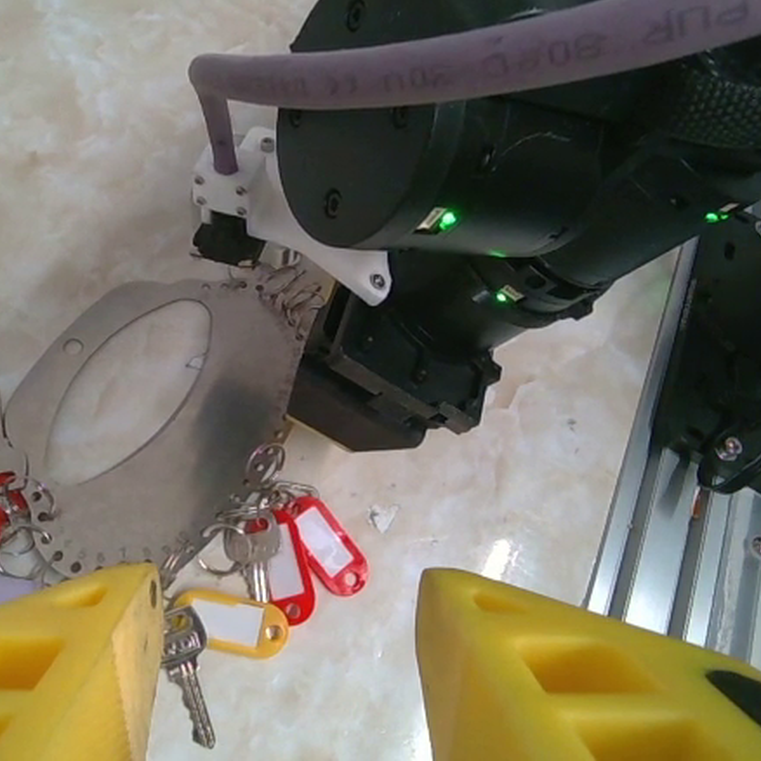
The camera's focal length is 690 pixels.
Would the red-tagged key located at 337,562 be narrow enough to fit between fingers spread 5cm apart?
yes
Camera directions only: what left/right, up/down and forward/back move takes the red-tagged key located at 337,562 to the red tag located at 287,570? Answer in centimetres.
left by 2.2cm, down by 0.2cm and back by 0.4cm
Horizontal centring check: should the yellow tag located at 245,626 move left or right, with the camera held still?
right
